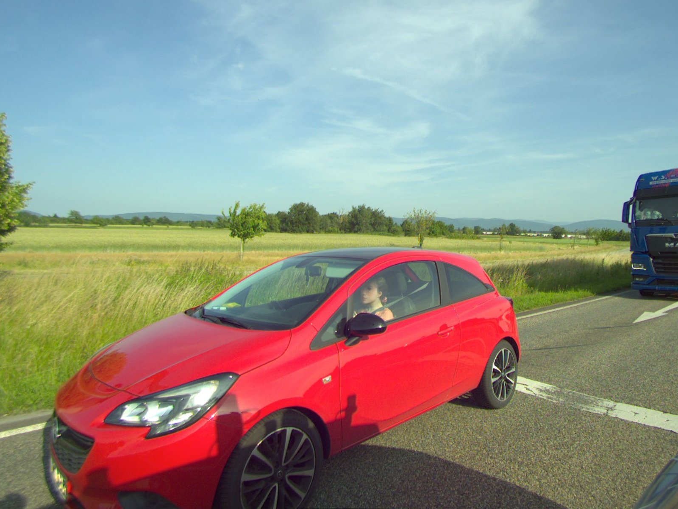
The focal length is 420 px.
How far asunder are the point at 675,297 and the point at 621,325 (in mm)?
6063

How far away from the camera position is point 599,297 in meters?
11.9

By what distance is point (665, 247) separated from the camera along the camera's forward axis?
464 inches

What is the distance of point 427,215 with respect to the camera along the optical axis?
124ft

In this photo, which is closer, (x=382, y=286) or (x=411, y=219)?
(x=382, y=286)

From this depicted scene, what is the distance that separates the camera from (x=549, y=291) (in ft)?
45.4

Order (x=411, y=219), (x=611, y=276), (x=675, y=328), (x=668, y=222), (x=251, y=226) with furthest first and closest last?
(x=411, y=219)
(x=251, y=226)
(x=611, y=276)
(x=668, y=222)
(x=675, y=328)

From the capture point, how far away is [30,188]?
1324cm

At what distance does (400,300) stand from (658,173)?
468 inches

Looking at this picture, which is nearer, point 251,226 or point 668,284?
point 668,284

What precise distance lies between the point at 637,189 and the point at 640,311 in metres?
4.81

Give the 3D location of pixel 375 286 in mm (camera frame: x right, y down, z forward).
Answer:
(301, 252, 3480)

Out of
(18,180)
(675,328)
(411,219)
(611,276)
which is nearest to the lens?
(675,328)

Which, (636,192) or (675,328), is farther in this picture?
(636,192)

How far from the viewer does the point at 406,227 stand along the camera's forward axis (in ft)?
127

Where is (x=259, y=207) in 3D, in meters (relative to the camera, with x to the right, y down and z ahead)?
(-5.73, -3.25, 30.48)

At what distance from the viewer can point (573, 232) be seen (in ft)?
227

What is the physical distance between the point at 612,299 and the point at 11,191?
57.3 ft

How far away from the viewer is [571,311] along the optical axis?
9617mm

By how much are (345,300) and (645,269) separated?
11827 millimetres

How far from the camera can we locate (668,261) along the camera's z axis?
11.8 metres

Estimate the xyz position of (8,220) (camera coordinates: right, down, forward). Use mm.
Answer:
(-9282, -916, 11988)

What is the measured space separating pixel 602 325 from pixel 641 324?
850mm
